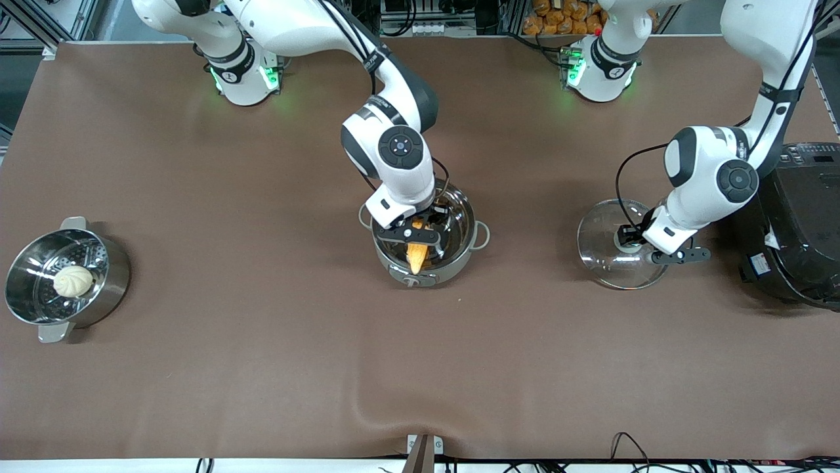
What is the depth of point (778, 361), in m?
1.000
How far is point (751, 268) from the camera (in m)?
1.018
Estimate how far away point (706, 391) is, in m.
0.982
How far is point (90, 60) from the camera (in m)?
1.356
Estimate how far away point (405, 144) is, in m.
0.638
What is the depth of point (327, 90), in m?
1.287
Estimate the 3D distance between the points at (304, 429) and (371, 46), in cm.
81.2
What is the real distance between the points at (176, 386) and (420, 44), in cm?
114.8
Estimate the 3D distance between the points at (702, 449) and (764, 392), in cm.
20.2
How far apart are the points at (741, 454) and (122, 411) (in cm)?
138.1
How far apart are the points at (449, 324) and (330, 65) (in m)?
0.862
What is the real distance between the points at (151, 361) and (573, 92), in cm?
133.2
